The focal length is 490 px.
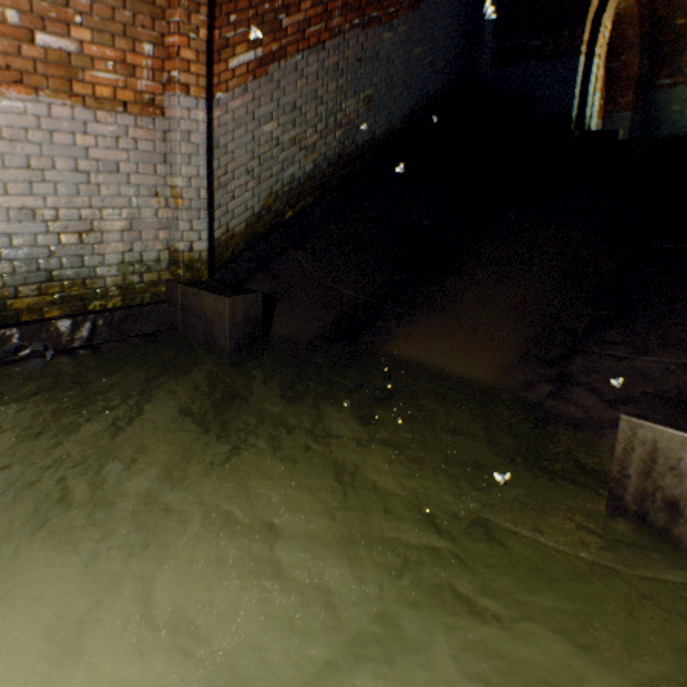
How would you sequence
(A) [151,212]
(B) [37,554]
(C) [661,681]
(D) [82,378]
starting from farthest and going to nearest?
1. (A) [151,212]
2. (D) [82,378]
3. (B) [37,554]
4. (C) [661,681]

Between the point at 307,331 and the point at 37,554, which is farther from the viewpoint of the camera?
the point at 307,331

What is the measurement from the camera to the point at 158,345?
4.16m

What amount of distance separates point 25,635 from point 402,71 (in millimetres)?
6426

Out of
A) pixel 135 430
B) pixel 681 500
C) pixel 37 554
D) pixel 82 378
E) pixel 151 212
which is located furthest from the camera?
pixel 151 212

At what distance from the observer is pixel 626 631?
1.90m

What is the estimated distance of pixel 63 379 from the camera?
3579 millimetres

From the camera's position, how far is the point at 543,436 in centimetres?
290

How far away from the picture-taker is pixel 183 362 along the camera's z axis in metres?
4.13

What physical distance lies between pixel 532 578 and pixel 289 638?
1.05 metres

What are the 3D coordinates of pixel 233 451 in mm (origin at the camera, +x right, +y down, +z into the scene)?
(-736, 704, 3417)

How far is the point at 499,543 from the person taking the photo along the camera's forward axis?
2.45m

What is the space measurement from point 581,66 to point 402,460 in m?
11.1

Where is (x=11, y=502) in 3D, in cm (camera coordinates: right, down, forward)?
(-168, 78, 262)

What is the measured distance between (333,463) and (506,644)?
5.17ft

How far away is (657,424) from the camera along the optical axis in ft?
6.41

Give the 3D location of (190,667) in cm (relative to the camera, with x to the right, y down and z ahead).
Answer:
(-56, 119, 198)

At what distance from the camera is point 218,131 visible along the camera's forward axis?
436 cm

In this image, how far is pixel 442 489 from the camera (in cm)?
296

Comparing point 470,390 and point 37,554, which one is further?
point 470,390

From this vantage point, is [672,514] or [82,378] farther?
[82,378]

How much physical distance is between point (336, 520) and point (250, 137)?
11.8 ft

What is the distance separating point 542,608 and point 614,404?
1.35 m
